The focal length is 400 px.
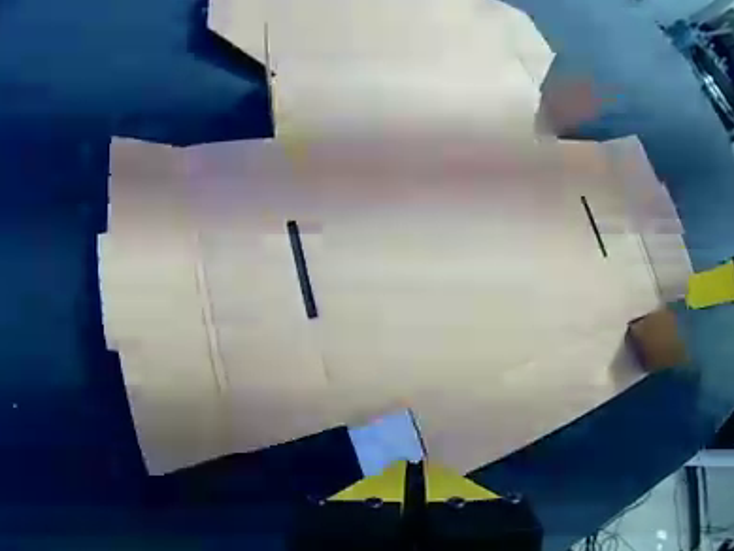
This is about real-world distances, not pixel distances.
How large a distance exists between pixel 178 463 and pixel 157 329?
0.050 meters

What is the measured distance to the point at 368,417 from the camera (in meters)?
0.157

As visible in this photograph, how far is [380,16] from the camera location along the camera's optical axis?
23.1cm

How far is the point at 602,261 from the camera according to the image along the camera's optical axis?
223 millimetres

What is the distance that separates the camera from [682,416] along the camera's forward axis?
21.5cm

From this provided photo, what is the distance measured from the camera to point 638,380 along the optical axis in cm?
20.1

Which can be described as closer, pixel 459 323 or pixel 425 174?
pixel 459 323

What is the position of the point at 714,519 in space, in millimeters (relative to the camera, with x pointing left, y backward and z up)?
(-1451, -953, -1015)

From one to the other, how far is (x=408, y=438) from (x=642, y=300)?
190mm

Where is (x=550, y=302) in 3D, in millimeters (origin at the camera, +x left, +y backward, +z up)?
(-99, -200, -14)

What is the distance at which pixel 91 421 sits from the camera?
0.414ft

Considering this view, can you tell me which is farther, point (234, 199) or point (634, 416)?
point (634, 416)

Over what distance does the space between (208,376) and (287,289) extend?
0.158 ft

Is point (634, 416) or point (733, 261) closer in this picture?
point (733, 261)

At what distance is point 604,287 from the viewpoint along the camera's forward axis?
0.216 metres

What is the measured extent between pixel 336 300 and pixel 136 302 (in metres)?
0.083

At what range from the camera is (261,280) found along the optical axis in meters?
0.162

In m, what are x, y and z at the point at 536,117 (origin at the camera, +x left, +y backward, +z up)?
(-0.114, -0.245, 0.113)

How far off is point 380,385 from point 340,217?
76 mm

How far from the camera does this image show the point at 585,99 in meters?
0.278

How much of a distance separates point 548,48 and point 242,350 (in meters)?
0.329
